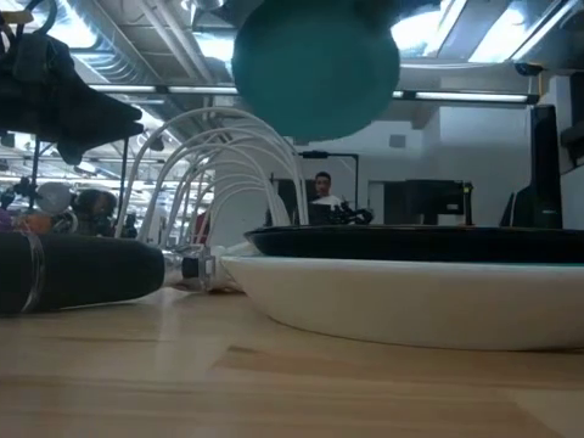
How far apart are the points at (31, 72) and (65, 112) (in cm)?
5.4
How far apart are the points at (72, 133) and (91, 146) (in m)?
0.024
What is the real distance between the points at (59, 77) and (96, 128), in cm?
7.5
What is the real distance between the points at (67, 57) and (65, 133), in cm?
8.8
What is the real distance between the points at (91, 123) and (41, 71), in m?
0.075
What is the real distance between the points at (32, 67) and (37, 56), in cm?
1.2
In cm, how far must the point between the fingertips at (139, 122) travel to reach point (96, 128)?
5.1
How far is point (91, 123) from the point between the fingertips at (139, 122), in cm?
5.3
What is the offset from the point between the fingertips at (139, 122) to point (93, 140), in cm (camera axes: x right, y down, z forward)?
-5.2, 2.2, -0.3
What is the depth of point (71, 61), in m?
0.469
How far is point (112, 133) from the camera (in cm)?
46.5
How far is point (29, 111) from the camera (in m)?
0.404
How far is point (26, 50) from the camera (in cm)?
35.1
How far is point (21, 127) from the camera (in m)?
0.416
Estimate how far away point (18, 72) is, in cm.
34.5
